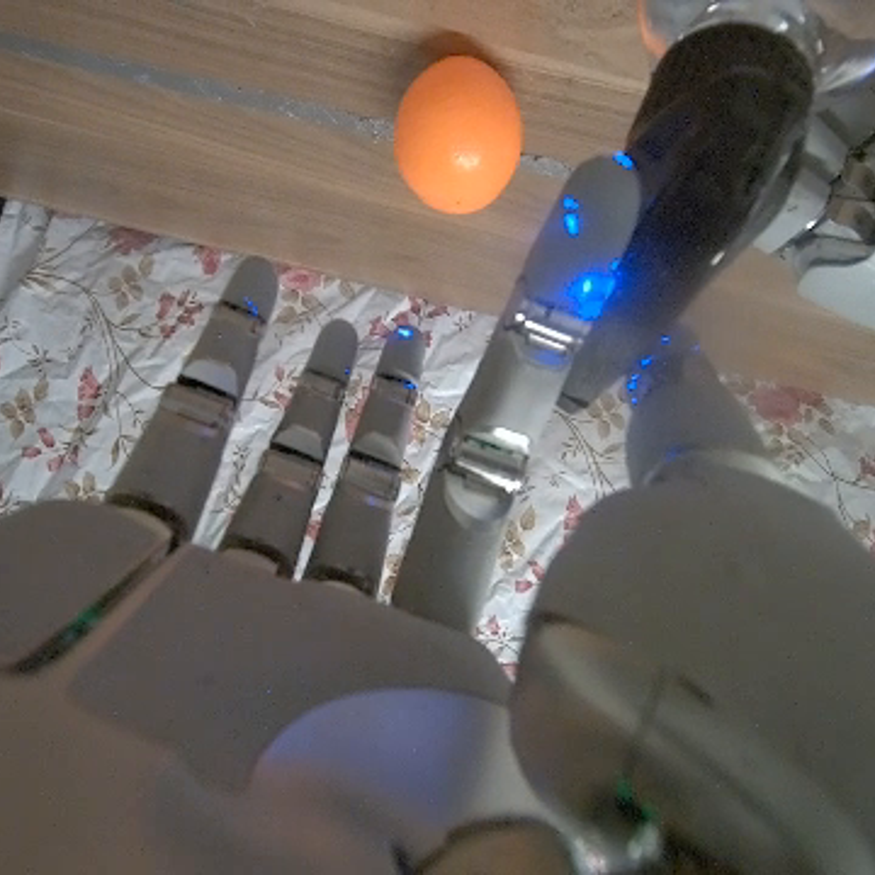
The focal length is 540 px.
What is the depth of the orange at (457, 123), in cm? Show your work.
Physical span ~ 6.9 cm
Edges: (394, 123), (521, 123)
Apparent span = 521 - 394 = 127 px
Distance from the camera = focal length * physical span / apparent span = 540 * 6.9 / 127 = 29.3 cm
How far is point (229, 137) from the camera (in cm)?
42.5
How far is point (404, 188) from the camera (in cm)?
43.7
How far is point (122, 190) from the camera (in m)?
0.54
